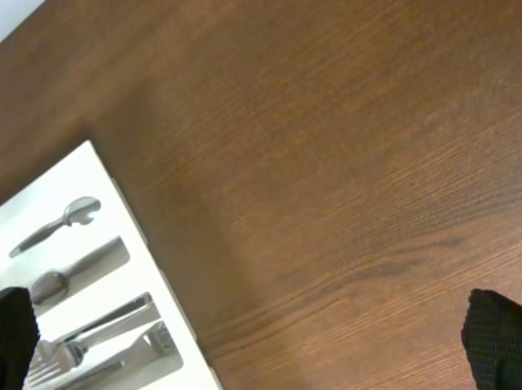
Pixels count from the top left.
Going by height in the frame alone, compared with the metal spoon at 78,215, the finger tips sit lower.
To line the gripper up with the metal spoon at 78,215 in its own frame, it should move 6.9 in to the left and 7.3 in down.
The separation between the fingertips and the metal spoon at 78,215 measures 16.2 in.
